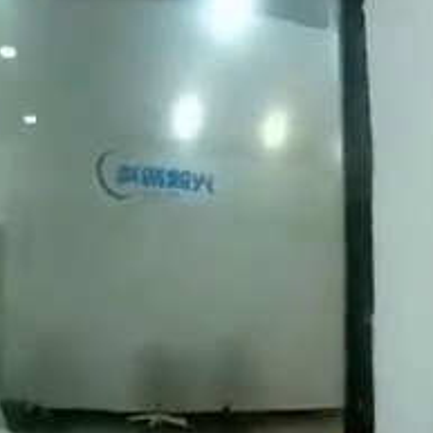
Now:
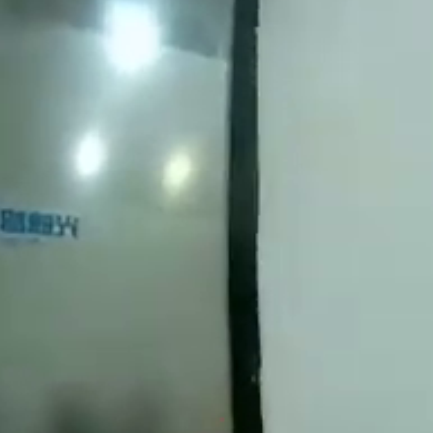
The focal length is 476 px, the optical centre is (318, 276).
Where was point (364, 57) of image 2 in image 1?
out of view
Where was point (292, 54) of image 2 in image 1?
[399, 31]
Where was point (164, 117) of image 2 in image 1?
[284, 87]
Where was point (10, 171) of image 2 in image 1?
[145, 137]
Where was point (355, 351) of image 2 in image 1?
out of view
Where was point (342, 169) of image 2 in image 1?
out of view
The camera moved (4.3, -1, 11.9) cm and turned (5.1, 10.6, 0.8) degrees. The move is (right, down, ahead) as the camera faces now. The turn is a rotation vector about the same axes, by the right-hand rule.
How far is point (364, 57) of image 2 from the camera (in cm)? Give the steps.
Match in image 1: out of view, so can't triangulate
Depth by eye: about 67.1 cm
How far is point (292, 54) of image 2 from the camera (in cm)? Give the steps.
Match in image 1: (399, 31)
Lens distortion: too large to triangulate
Depth by eye: about 86.5 cm
